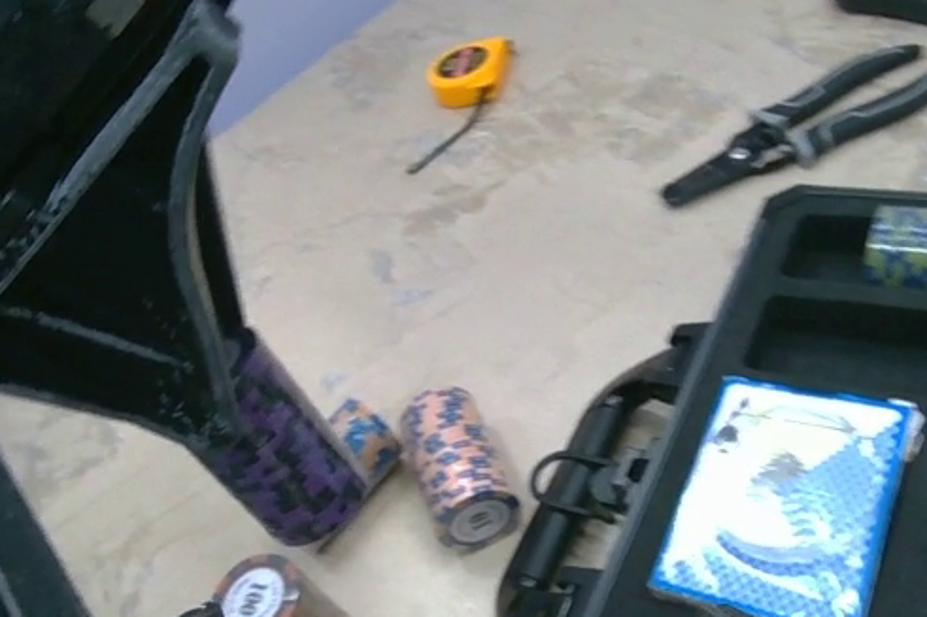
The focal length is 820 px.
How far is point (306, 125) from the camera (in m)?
0.673
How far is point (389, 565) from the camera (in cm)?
38.9
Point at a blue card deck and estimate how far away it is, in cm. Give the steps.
Location: (784, 508)
Edges: (692, 472), (886, 529)
Span in pixels = √((886 − 692)² + (529 − 472)²) = 202 px
Physical span ≈ 6.4 cm
Distance from the camera = focal length × physical span ÷ span in pixels = 820 × 6.4 ÷ 202 = 26.0 cm
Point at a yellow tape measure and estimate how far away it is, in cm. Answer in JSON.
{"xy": [467, 74], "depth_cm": 59.7}
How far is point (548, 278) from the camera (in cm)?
47.1
